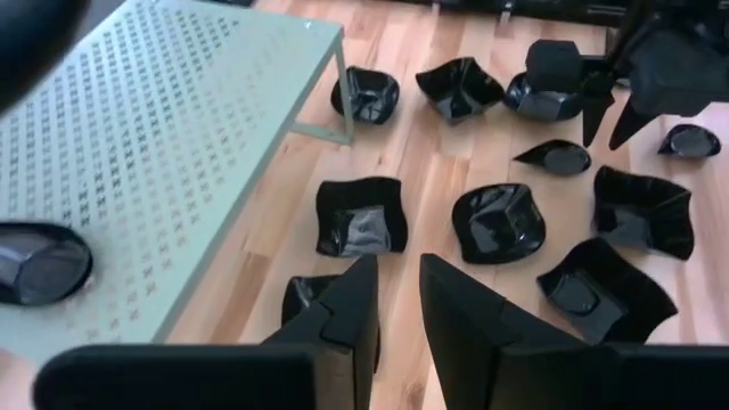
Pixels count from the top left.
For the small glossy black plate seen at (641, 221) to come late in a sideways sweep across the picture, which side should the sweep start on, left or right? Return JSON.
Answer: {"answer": "left"}
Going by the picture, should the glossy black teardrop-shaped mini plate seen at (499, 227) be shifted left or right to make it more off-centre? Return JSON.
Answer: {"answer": "right"}
